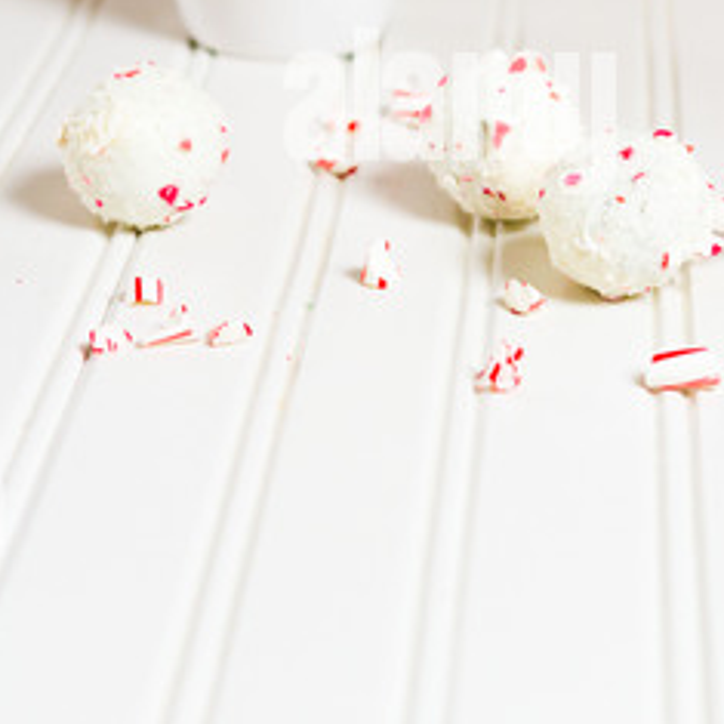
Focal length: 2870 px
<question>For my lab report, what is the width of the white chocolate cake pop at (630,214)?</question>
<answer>4.3 centimetres or so.</answer>
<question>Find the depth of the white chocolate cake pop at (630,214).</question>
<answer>70.0 centimetres or so.</answer>
